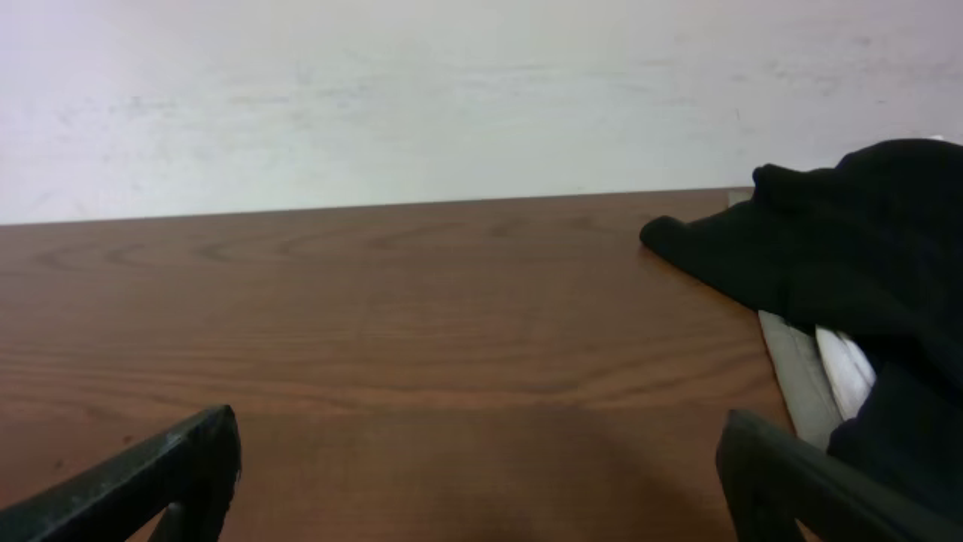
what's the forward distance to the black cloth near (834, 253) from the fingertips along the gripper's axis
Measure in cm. 28.9 centimetres
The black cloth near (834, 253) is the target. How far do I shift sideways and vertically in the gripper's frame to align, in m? 0.285 metres right, then 0.079 metres down
